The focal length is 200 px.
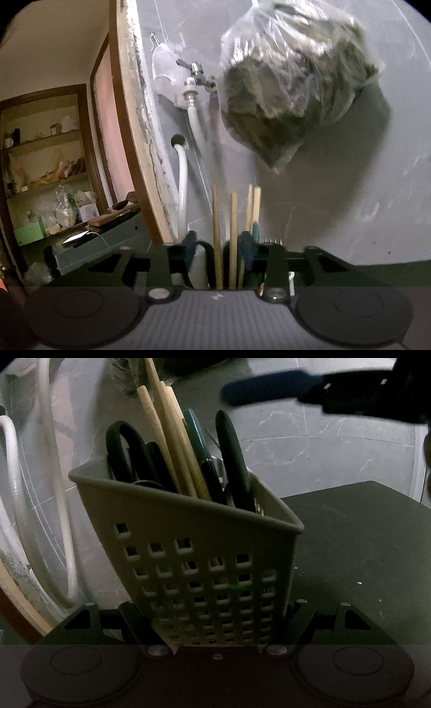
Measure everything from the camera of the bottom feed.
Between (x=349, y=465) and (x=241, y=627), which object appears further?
(x=349, y=465)

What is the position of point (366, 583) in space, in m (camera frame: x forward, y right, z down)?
(0.197, 0.195, 0.064)

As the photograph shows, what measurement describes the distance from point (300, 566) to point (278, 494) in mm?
240

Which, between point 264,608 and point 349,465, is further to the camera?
point 349,465

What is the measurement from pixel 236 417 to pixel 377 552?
349mm

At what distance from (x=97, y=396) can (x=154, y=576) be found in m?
0.371

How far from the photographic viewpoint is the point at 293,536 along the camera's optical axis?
0.063 metres

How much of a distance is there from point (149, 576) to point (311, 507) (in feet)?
1.295

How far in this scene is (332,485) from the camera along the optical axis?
1.546 feet

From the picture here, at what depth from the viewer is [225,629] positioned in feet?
0.280

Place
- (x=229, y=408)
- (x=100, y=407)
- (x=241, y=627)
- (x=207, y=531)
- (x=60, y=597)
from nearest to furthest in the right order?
(x=207, y=531) < (x=241, y=627) < (x=60, y=597) < (x=100, y=407) < (x=229, y=408)

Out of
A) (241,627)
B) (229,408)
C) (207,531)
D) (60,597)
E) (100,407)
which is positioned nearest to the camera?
(207,531)

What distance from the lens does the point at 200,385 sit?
0.293 meters

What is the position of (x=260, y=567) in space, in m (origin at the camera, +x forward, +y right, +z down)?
(0.069, 0.016, 0.012)

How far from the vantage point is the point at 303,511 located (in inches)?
14.75

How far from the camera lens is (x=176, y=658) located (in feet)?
0.169

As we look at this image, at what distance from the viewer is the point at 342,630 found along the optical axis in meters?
0.059

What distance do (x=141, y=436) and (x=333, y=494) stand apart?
1.474 ft

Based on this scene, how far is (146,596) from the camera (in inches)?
2.99

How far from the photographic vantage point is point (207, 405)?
0.317 metres

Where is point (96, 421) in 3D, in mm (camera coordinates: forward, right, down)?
(273, -215, -204)

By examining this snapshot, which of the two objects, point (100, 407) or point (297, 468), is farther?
point (297, 468)

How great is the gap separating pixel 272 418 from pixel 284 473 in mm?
130
